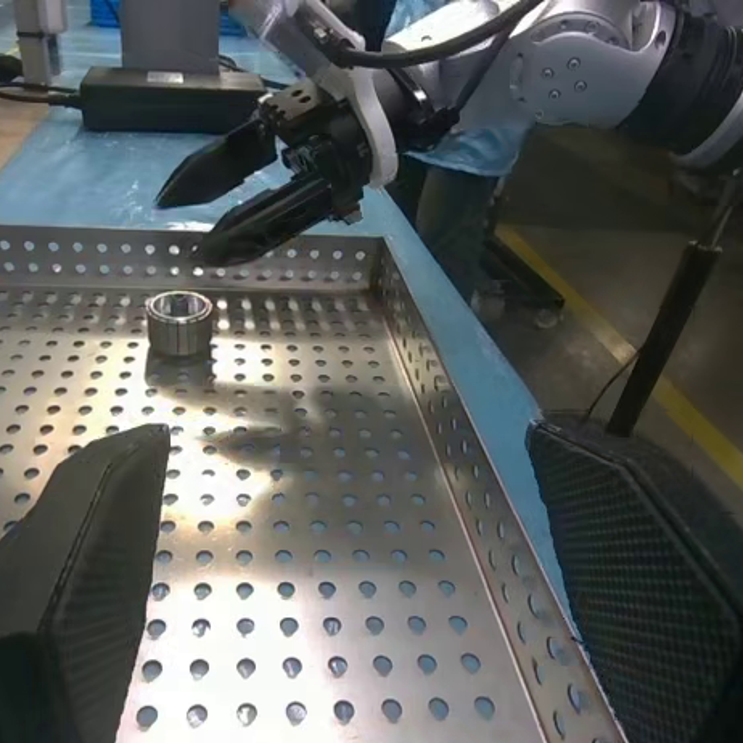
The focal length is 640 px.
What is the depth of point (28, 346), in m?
0.334
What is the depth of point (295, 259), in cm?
39.8
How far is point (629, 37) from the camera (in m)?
0.284
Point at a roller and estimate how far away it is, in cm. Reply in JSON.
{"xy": [179, 324], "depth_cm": 32.5}
